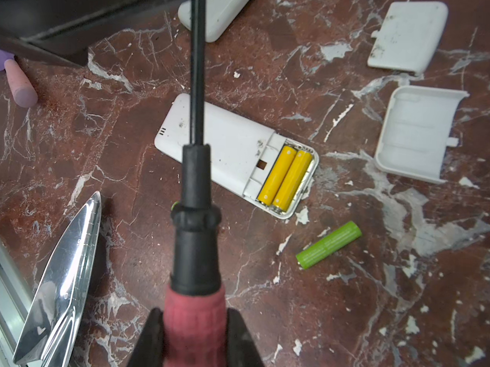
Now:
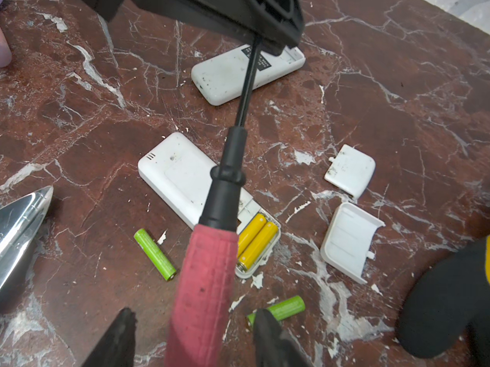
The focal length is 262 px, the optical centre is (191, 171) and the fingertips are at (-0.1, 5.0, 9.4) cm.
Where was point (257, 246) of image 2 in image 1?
[291, 183]
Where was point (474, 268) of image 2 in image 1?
out of view
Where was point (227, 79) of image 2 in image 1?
[216, 4]
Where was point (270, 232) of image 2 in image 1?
[303, 162]
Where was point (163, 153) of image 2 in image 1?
[172, 123]
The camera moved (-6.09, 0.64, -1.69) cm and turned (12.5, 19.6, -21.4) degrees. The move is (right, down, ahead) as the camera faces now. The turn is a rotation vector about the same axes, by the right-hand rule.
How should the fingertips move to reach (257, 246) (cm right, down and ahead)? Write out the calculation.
In image 1: (291, 183)
Lens distortion: small
With the camera's turn undone = (291, 183) rotated by (-12.5, -19.6, 21.4) degrees = (179, 258)
Shift in x = 179 − 257 = -78 px
Pixels from centre = 179 − 191 = -12 px
Depth = (focal length × move right − pixels from centre × move ahead) / shift = (262 × (-6.09) − (-12) × (-1.69)) / (-78) = (-1595.58 − 20.28) / (-78) = -1615.86 / (-78) = 20.7 cm
Right of the camera ≈ 5.3 cm
Down from the camera ≈ 5.6 cm
Offset = (right, down, depth) − fingertips = (5.3, 5.6, 20.7) − (-0.1, 5.0, 9.4) = (5.4, 0.6, 11.3) cm
Would the fingertips close on that exact spot? no
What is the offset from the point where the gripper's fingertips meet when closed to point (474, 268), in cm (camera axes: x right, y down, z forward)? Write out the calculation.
In image 1: out of view, so can't triangulate
Depth by eye ≈ 19.8 cm
Right of the camera ≈ 21.6 cm
Down from the camera ≈ 6.9 cm
Offset = (right, down, depth) − fingertips = (21.6, 6.9, 19.8) − (-0.1, 5.0, 9.4) = (21.7, 1.9, 10.4) cm
Would the fingertips close on that exact spot? no
